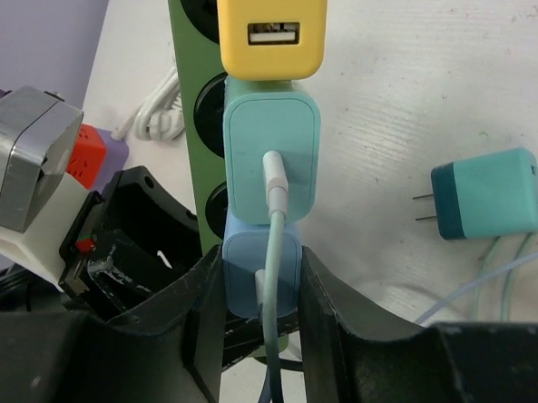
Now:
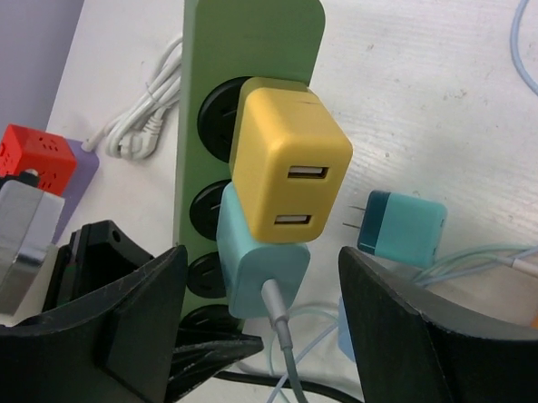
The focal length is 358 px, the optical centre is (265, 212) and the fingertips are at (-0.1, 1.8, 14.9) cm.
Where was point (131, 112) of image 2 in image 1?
[157, 90]
